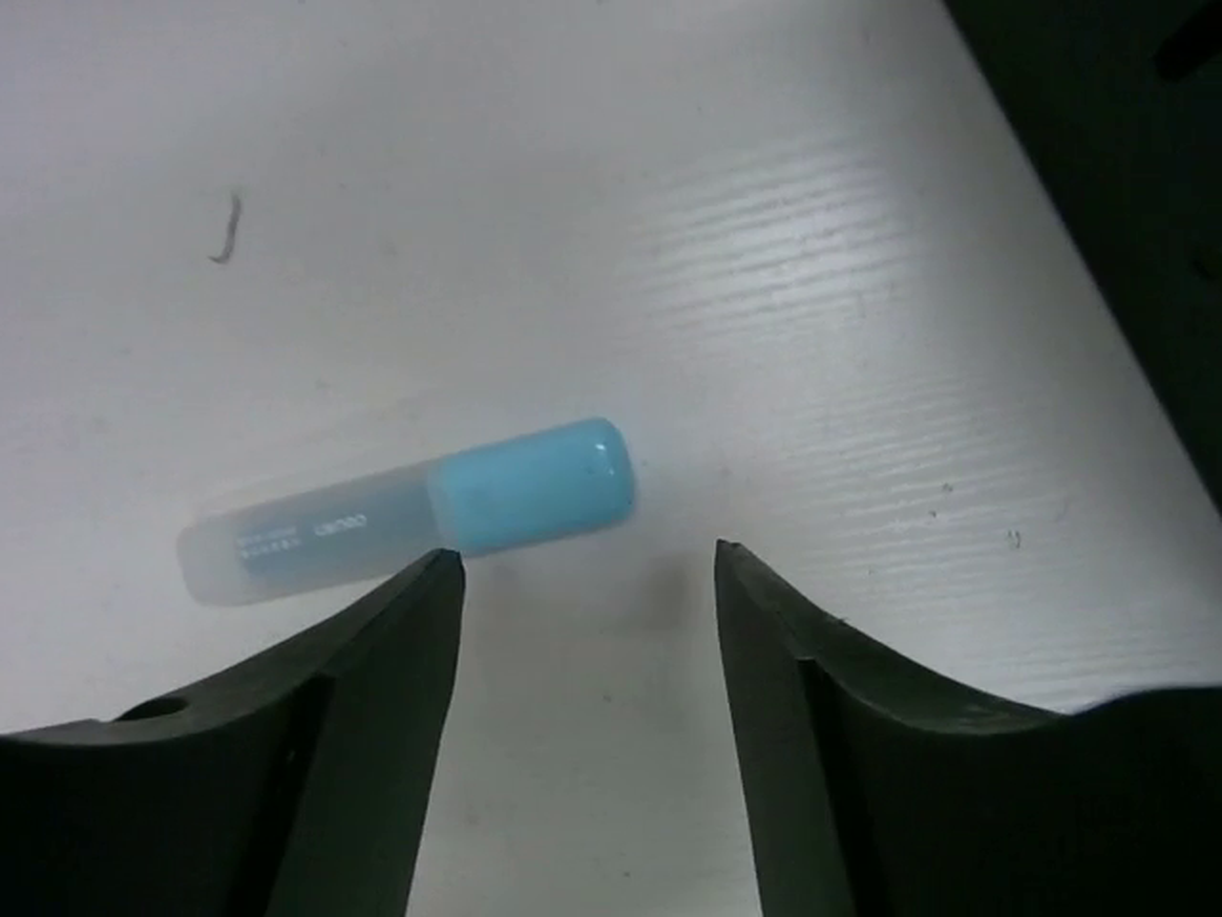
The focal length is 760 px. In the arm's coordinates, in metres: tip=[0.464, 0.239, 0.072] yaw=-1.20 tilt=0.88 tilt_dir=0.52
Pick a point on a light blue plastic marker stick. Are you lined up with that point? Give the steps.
Light blue plastic marker stick: at (558, 482)
Spot straight below the gripper: (617, 543)
Offset right in the image ≈ -0.009 m
Offset up in the image ≈ 0.015 m
Image right, in the arm's axes = (cos(yaw), sin(yaw)) = (cos(-1.20), sin(-1.20)) = (0.362, -0.932)
Image up, in the arm's axes = (-sin(yaw), cos(yaw)) = (0.932, 0.362)
Move = offset right * image right + offset up * image up = -0.009 * (0.362, -0.932) + 0.015 * (0.932, 0.362) = (0.011, 0.014) m
Target = tip + move = (0.464, 0.239) + (0.011, 0.014) = (0.475, 0.253) m
Distance to move = sqrt(0.011^2 + 0.014^2) = 0.018 m
Lined up (within 0.02 m)? 0.018 < 0.02, so yes
